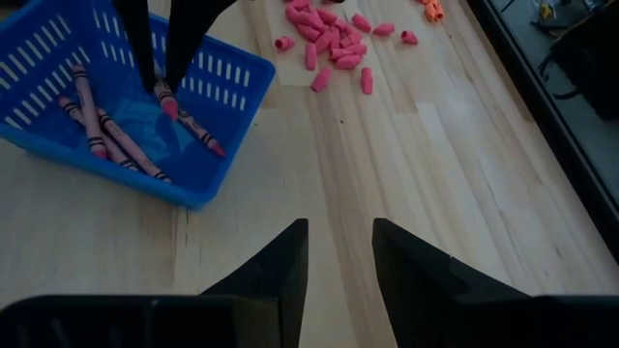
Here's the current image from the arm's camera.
**can u tell if the red crayon at pixel (186, 119) is left or right of gripper**
left

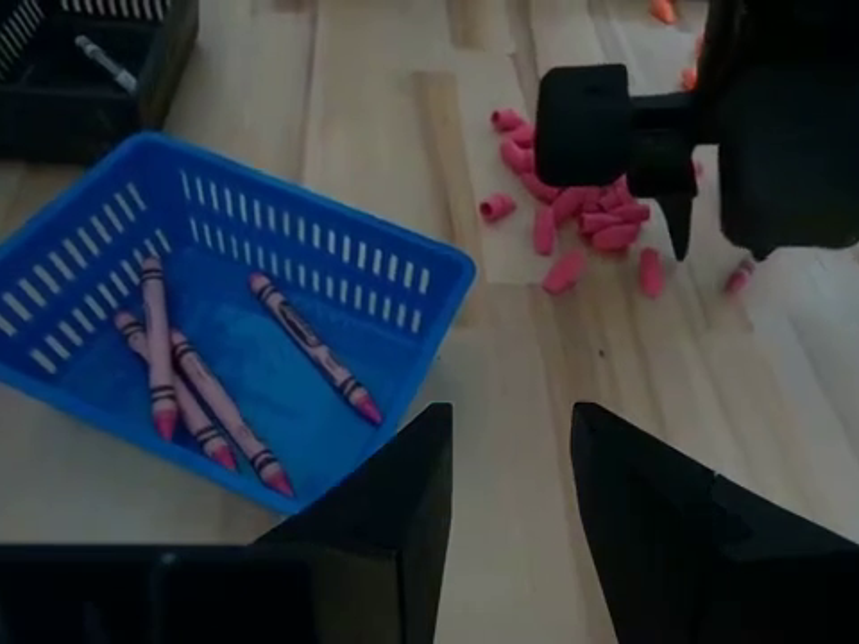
**can u tell if the red crayon at pixel (262, 457) is left or right of gripper**
left

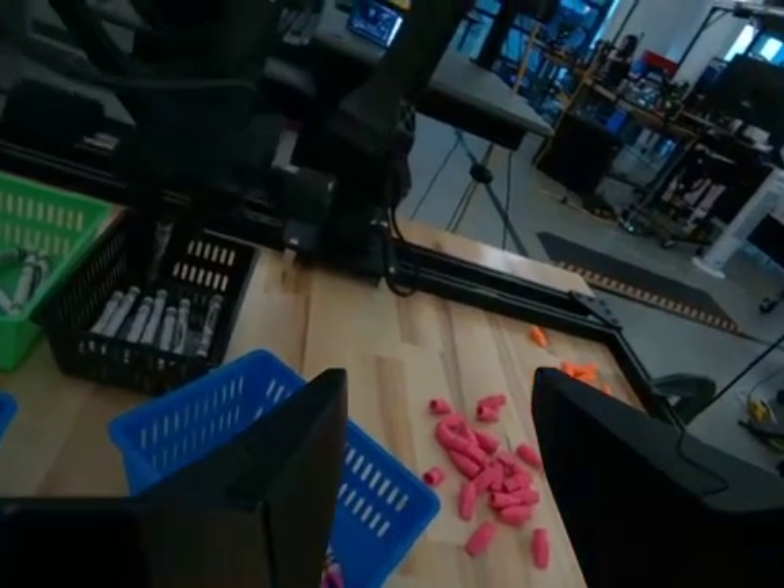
**can u tell if the grey-white crayon at pixel (123, 309) is left or right of gripper**
left

